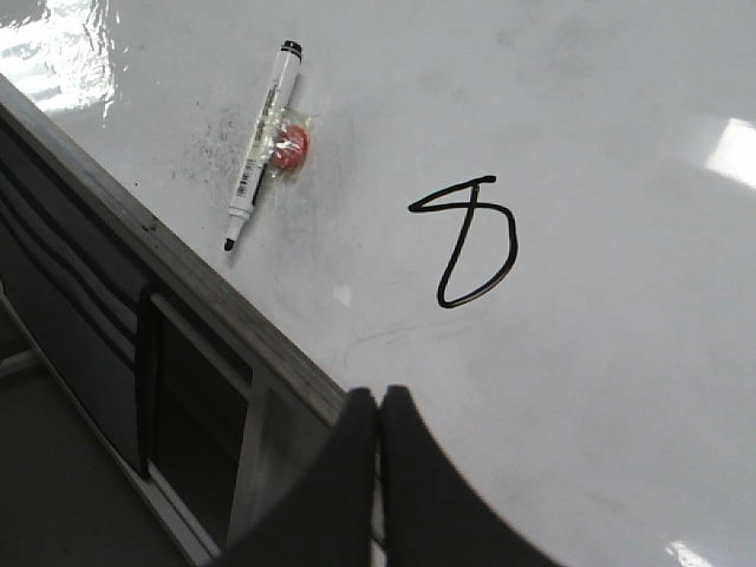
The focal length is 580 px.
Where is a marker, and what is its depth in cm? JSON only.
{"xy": [289, 56], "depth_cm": 37.1}
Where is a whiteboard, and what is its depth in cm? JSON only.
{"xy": [586, 390], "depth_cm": 27.2}
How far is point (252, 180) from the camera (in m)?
0.357
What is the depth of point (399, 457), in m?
0.084
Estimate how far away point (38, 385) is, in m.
1.223
